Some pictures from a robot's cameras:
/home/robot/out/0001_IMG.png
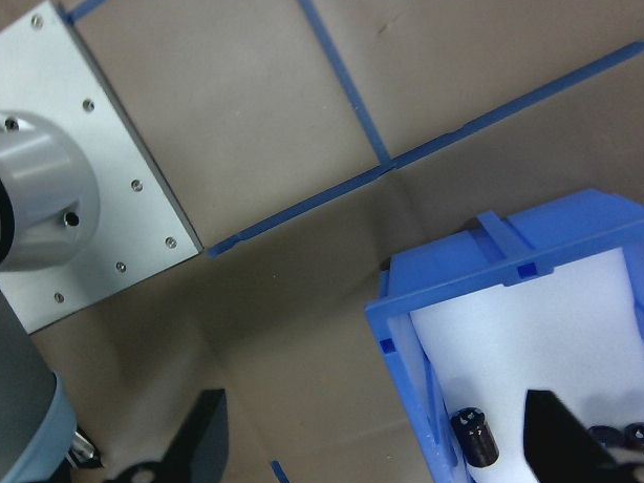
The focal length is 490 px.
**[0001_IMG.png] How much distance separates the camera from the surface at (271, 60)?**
About 412 mm from the camera.

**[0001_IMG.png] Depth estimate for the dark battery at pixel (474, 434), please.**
About 418 mm from the camera.

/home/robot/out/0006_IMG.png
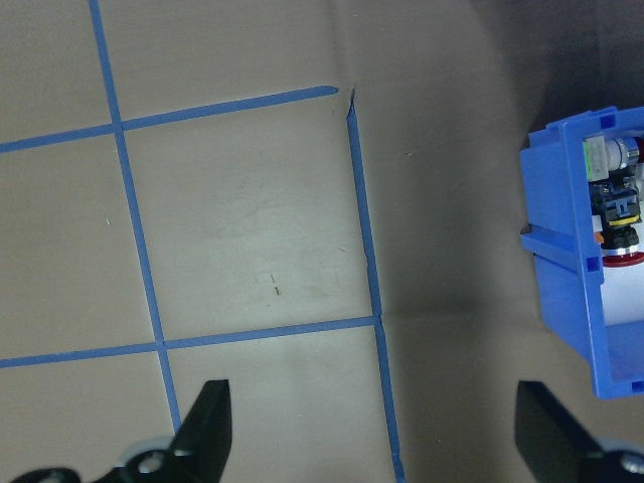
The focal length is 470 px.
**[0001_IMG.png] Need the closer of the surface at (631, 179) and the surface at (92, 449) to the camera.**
It's the surface at (631, 179).

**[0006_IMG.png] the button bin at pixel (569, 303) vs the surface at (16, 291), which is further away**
Farther: the surface at (16, 291)

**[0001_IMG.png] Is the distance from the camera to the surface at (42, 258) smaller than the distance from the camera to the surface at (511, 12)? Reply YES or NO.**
NO

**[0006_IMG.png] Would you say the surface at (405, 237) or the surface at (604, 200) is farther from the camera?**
The surface at (405, 237) is deeper.

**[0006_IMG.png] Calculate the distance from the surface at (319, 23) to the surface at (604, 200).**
Roughly 309 mm in a straight line.

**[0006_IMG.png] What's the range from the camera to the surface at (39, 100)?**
The surface at (39, 100) sits about 488 mm away.

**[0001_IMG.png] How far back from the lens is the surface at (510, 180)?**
Maybe 408 mm.

